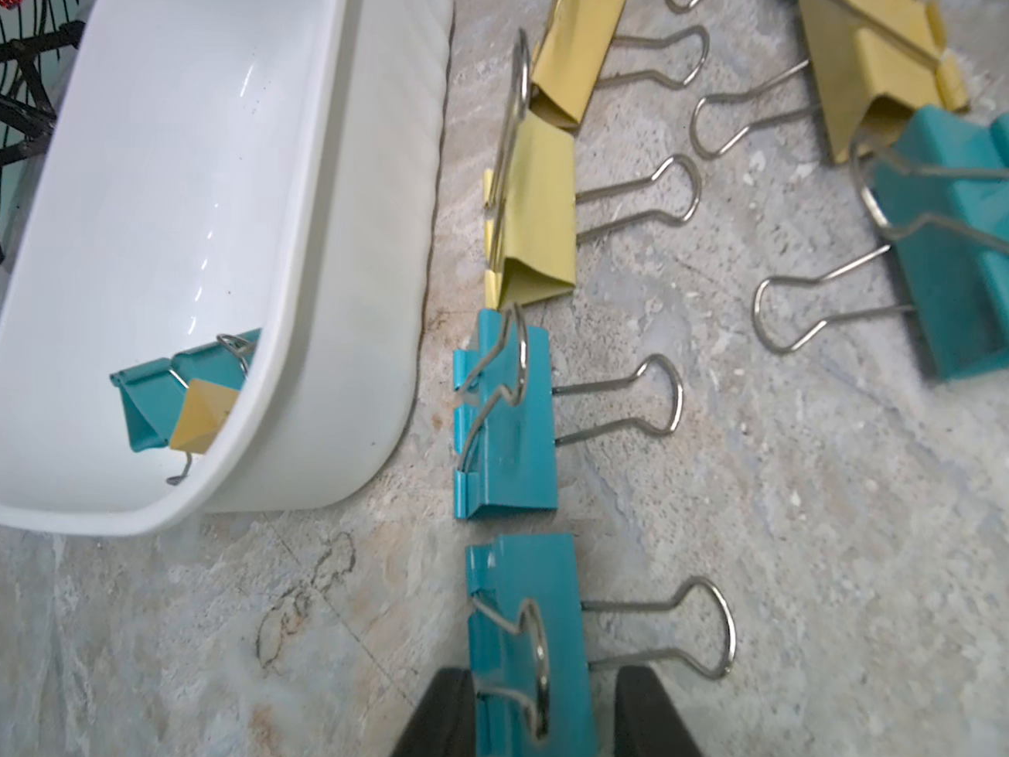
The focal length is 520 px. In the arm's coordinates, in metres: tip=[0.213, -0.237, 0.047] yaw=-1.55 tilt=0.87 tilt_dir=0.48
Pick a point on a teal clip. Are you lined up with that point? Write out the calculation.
Teal clip: at (523, 591)
Where the gripper would land, going straight down: (597, 668)
Offset right in the image ≈ -0.015 m
Offset up in the image ≈ 0.015 m
Image right, in the arm's axes = (cos(yaw), sin(yaw)) = (cos(-1.55), sin(-1.55)) = (0.021, -1.000)
Image up, in the arm's axes = (-sin(yaw), cos(yaw)) = (1.000, 0.021)
Move = offset right × image right + offset up × image up = -0.015 × (0.021, -1.000) + 0.015 × (1.000, 0.021) = (0.015, 0.015) m
New position = tip + move = (0.213, -0.237) + (0.015, 0.015) = (0.228, -0.222) m
Distance to move = √(0.015² + 0.015²) = 0.021 m
Lined up (within 0.02 m)? 0.021 ≥ 0.02, so no
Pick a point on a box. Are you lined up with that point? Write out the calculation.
Box: at (363, 247)
Where the gripper would land, going straight down: (597, 668)
Offset right in the image ≈ -0.058 m
Offset up in the image ≈ 0.103 m
Image right, in the arm's axes = (cos(yaw), sin(yaw)) = (cos(-1.55), sin(-1.55)) = (0.021, -1.000)
Image up, in the arm's axes = (-sin(yaw), cos(yaw)) = (1.000, 0.021)
Move = offset right × image right + offset up × image up = -0.058 × (0.021, -1.000) + 0.103 × (1.000, 0.021) = (0.102, 0.060) m
New position = tip + move = (0.213, -0.237) + (0.102, 0.060) = (0.315, -0.177) m
Distance to move = √(0.102² + 0.060²) = 0.118 m
Lined up (within 0.02 m)? 0.118 ≥ 0.02, so no
